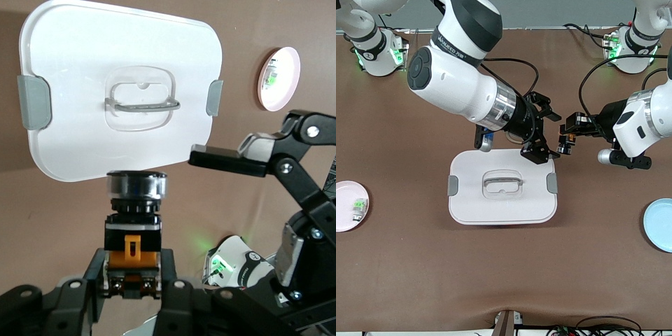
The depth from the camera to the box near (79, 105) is 355 millimeters.
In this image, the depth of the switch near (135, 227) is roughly 136 millimeters.
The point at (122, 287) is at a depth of 133 millimeters.
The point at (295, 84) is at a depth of 879 millimeters.
